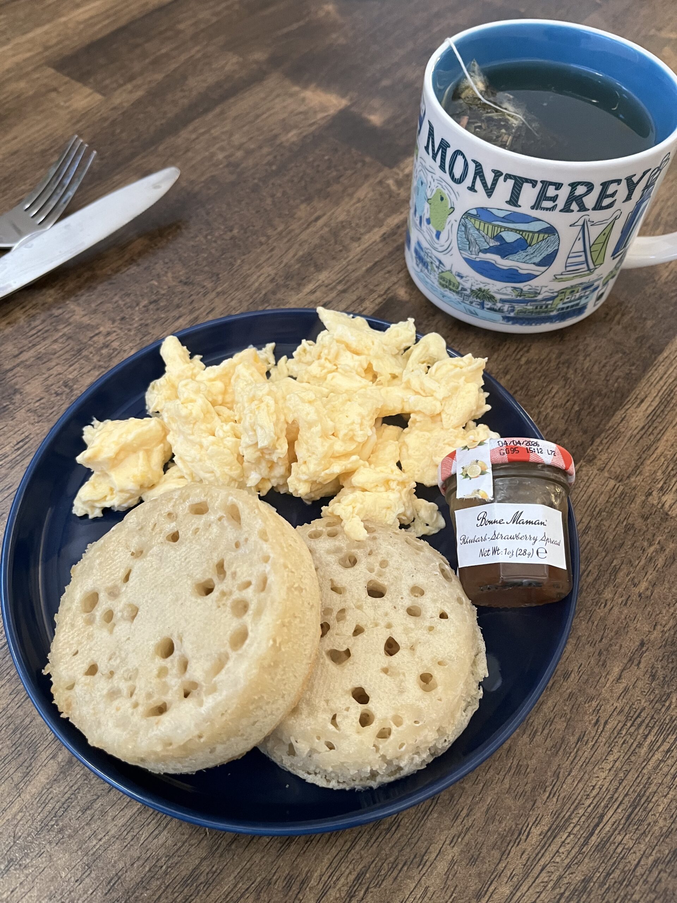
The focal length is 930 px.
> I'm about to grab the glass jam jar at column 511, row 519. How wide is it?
3.6 centimeters
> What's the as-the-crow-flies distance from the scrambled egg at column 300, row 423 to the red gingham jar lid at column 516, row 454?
7.4 centimeters
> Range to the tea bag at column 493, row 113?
32.4 centimeters
